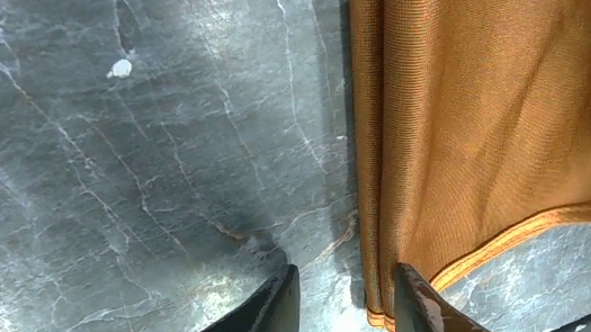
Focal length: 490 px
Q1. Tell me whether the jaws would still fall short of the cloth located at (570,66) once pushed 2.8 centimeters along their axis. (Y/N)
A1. Y

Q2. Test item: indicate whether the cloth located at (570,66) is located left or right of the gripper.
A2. right

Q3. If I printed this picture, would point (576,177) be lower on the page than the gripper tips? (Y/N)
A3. N

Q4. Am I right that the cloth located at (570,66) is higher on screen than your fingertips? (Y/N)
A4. Y

